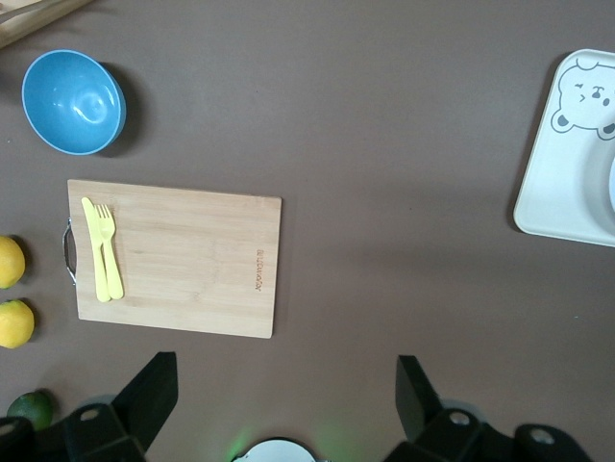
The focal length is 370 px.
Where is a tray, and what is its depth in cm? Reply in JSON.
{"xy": [562, 201], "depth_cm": 56.9}
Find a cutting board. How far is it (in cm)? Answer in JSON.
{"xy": [197, 250], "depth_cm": 59.2}
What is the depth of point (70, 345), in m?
0.653
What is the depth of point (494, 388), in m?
0.658
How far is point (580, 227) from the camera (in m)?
0.578
